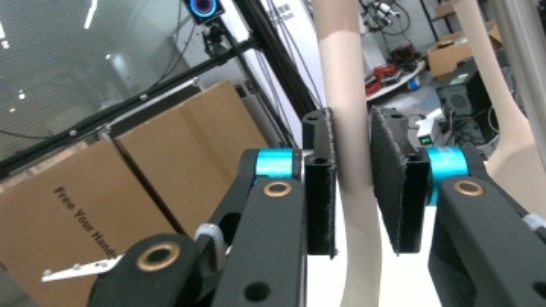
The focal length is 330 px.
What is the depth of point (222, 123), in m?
2.067
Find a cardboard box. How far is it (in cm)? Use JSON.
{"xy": [184, 148], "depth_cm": 191.9}
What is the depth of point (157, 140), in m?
1.858
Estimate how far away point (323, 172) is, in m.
0.077
